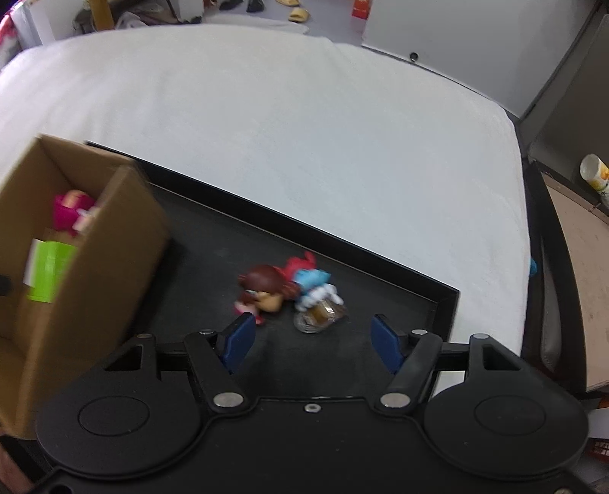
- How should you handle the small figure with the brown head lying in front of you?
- Grip it gently around its body so that you don't squash or drop it.
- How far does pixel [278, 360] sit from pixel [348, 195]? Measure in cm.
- Around 16 centimetres.
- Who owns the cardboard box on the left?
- Can't tell from the photo.
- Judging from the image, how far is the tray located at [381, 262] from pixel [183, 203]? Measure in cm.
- I get 19 centimetres.
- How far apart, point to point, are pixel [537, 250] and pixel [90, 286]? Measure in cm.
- 48 centimetres
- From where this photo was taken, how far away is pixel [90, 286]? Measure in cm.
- 13 centimetres or so.
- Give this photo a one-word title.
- Toys
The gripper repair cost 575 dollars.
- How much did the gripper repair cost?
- The gripper repair cost 575 dollars.
